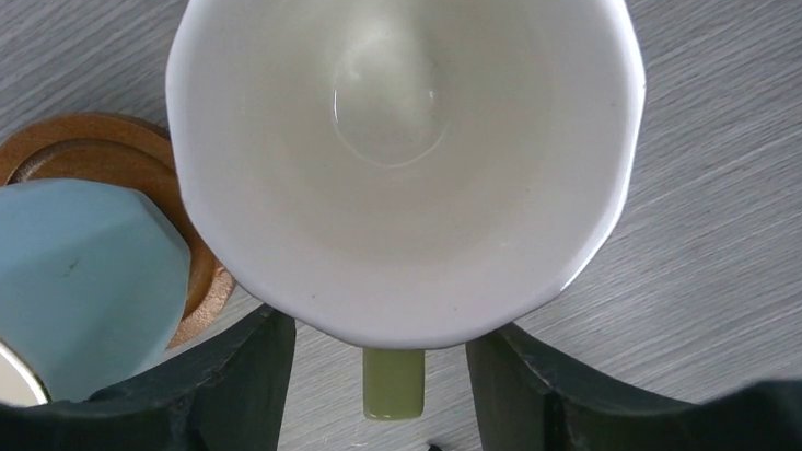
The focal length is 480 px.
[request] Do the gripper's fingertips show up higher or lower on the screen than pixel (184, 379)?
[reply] The gripper's fingertips are higher in the photo.
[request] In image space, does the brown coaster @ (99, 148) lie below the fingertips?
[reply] No.
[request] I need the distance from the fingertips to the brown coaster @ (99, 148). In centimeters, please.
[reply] Distance is 13.3 centimetres.
